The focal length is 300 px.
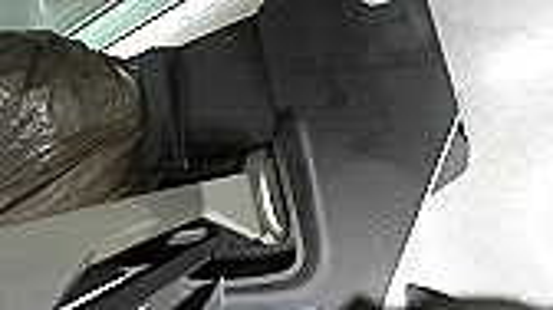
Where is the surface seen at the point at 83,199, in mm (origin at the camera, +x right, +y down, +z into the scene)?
(-191, 44, 296)

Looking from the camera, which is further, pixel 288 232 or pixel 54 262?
pixel 288 232

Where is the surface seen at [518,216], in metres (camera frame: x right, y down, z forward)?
(0.491, 0.124, 0.601)

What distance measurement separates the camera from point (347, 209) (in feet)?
1.249

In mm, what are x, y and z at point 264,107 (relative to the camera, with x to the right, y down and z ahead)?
(-16, -69, 430)

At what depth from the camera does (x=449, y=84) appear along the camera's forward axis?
354mm

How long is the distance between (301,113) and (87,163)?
10.20 inches

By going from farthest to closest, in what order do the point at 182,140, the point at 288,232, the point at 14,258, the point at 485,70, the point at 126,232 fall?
the point at 485,70, the point at 182,140, the point at 288,232, the point at 126,232, the point at 14,258

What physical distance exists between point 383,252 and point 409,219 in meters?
0.052

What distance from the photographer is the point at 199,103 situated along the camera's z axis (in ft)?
1.593

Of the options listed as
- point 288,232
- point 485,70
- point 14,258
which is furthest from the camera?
point 485,70

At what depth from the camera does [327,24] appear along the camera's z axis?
1.335 feet

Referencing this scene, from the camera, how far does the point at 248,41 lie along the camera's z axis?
1.493 ft

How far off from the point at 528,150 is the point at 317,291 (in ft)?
1.721

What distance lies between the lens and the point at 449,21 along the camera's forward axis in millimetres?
614

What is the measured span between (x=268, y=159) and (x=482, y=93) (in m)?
0.509

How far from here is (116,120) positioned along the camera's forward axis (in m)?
0.316

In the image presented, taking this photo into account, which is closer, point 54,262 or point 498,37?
point 54,262

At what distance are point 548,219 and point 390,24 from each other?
0.531 meters

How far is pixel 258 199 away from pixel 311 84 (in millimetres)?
179

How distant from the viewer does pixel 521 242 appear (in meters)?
0.602

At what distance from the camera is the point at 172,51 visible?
52.3cm

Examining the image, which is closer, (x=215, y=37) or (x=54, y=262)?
(x=54, y=262)
